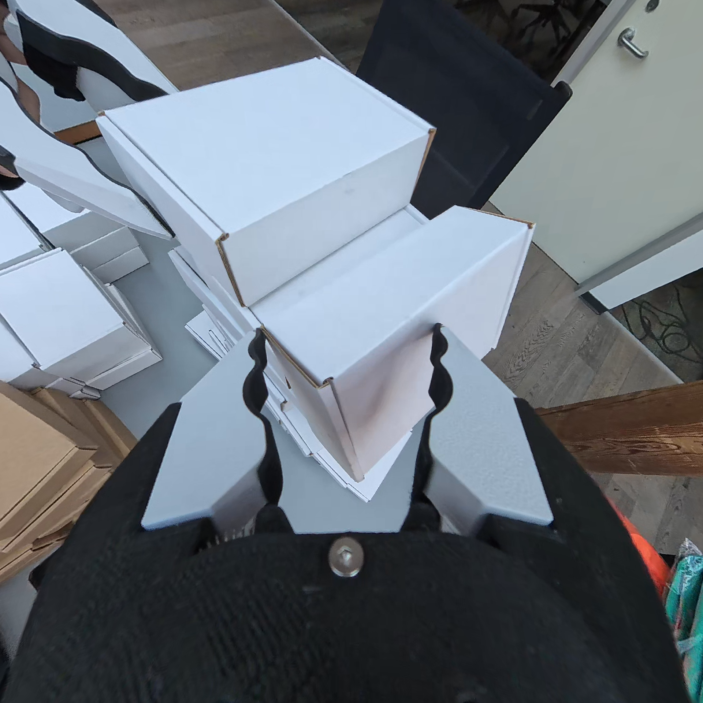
[request] Find out if the surface at (522,330) is farther than 3m from the camera
Yes or no?
[reply] no
[request] Estimate the camera's range to the surface at (49,505). A rough figure will do.
[reply] 0.3m
[request] What is the distance between the surface at (239,109) and the surface at (555,150), measured point to point? A rough figure will do.
[reply] 2.2m
[request] Which is farther from the spot the photo was taken from, the surface at (624,218) or the surface at (318,193)?
[reply] the surface at (624,218)
[request] What's the depth of the surface at (555,150) in this frame? A rough figure will do.
[reply] 1.7m
[request] Where along the depth axis is the surface at (255,15), counting from the camera? A rough figure will do.
[reply] 2.2m
